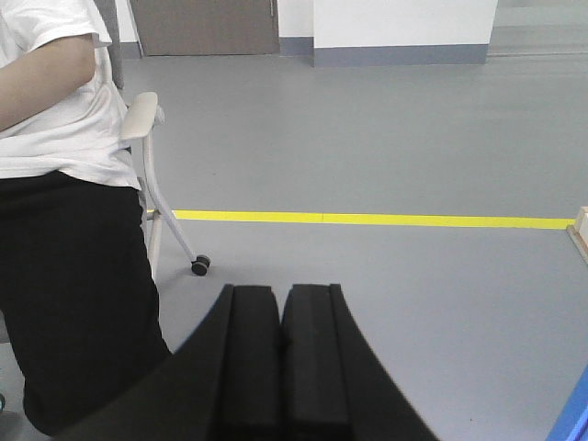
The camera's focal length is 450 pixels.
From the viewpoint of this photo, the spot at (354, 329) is 0.4 ft away.
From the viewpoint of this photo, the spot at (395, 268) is 4.5 ft away.
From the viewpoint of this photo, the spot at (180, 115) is 7.7 ft away.
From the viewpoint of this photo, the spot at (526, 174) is 5.6 ft away.
